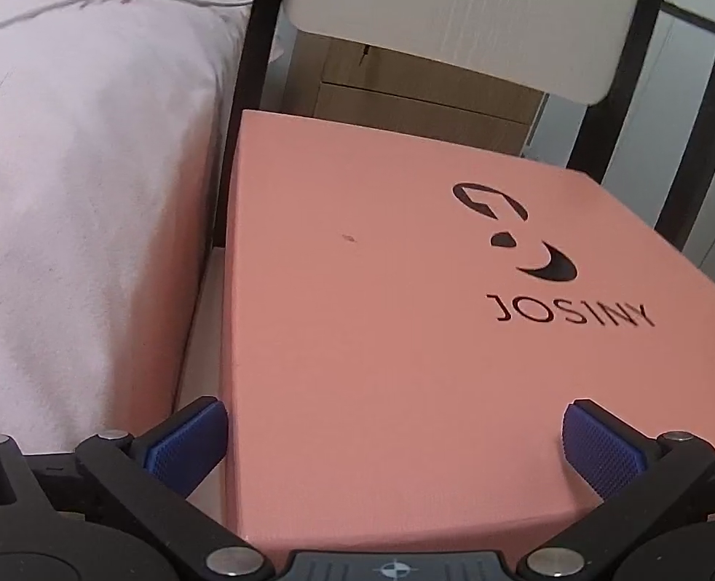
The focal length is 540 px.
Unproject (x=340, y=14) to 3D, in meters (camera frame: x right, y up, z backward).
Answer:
(-0.016, 0.207, -0.374)

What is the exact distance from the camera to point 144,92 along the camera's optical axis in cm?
26.7

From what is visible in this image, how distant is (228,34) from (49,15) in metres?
0.200

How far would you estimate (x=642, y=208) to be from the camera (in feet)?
3.290

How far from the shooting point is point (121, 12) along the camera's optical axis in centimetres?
34.0

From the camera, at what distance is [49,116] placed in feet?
0.626

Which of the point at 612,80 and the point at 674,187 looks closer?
the point at 612,80

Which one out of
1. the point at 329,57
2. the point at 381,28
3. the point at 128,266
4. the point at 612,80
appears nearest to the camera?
the point at 128,266

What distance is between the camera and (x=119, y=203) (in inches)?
7.77

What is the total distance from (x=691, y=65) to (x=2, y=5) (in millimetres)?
1111

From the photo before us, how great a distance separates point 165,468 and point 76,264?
0.088 metres

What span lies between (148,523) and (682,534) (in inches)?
2.91

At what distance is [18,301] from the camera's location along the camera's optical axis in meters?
0.132

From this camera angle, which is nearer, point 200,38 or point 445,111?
point 200,38

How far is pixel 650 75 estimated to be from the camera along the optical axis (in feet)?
3.244

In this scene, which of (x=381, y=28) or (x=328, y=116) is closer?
(x=381, y=28)

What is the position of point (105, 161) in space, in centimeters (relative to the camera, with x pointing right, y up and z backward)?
(-10.3, 5.1, -20.1)

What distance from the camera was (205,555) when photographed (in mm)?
63

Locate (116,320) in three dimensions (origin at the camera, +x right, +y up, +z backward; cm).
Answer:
(-7.8, -1.0, -16.5)

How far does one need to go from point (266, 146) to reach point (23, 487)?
0.264m

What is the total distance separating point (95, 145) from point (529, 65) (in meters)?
0.354

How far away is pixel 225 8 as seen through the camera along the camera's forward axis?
0.508 metres

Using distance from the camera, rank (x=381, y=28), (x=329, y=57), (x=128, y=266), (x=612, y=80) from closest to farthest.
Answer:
(x=128, y=266), (x=381, y=28), (x=612, y=80), (x=329, y=57)
